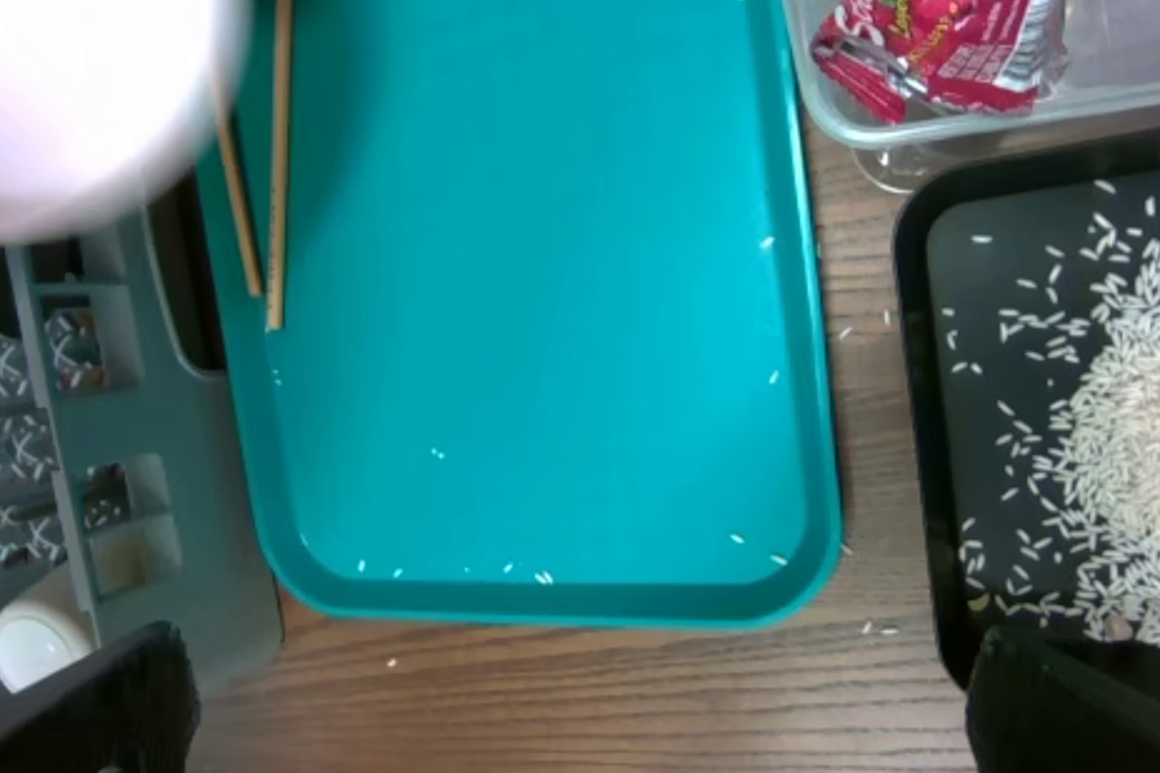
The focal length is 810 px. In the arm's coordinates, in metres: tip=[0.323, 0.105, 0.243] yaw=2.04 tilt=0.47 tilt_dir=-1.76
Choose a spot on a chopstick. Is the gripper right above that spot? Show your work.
Chopstick: at (281, 133)
Spot straight below the gripper: (814, 381)
Offset right in the picture: about -0.264 m
Offset up in the picture: about 0.108 m
Picture right, in the arm's axes = (cos(yaw), sin(yaw)) = (cos(2.04), sin(2.04)) = (-0.452, 0.892)
Picture up, in the arm's axes = (-sin(yaw), cos(yaw)) = (-0.892, -0.452)
Move = offset right * picture right + offset up * picture up = -0.264 * (-0.452, 0.892) + 0.108 * (-0.892, -0.452) = (0.023, -0.284) m
New position = tip + move = (0.323, 0.105) + (0.023, -0.284) = (0.346, -0.179) m
Distance to move = sqrt(0.023^2 + (-0.284)^2) = 0.285 m
Lined up (within 0.02 m)? 0.285 >= 0.02, so no
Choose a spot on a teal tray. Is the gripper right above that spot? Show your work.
Teal tray: at (531, 396)
Spot straight below the gripper: (814, 381)
Offset right in the picture: about -0.126 m
Offset up in the picture: about -0.017 m
Picture right, in the arm's axes = (cos(yaw), sin(yaw)) = (cos(2.04), sin(2.04)) = (-0.452, 0.892)
Picture up, in the arm's axes = (-sin(yaw), cos(yaw)) = (-0.892, -0.452)
Move = offset right * picture right + offset up * picture up = -0.126 * (-0.452, 0.892) + (-0.017) * (-0.892, -0.452) = (0.072, -0.105) m
New position = tip + move = (0.323, 0.105) + (0.072, -0.105) = (0.395, 0.000) m
Distance to move = sqrt(0.072^2 + (-0.105)^2) = 0.127 m
Lined up (within 0.02 m)? 0.127 >= 0.02, so no
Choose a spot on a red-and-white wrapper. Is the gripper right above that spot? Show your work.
Red-and-white wrapper: at (943, 36)
Spot straight below the gripper: (814, 381)
Offset right in the picture: about 0.037 m
Offset up in the picture: about 0.107 m
Picture right, in the arm's axes = (cos(yaw), sin(yaw)) = (cos(2.04), sin(2.04)) = (-0.452, 0.892)
Picture up, in the arm's axes = (-sin(yaw), cos(yaw)) = (-0.892, -0.452)
Move = offset right * picture right + offset up * picture up = 0.037 * (-0.452, 0.892) + 0.107 * (-0.892, -0.452) = (-0.112, -0.015) m
New position = tip + move = (0.323, 0.105) + (-0.112, -0.015) = (0.211, 0.090) m
Distance to move = sqrt((-0.112)^2 + (-0.015)^2) = 0.113 m
Lined up (within 0.02 m)? 0.113 >= 0.02, so no
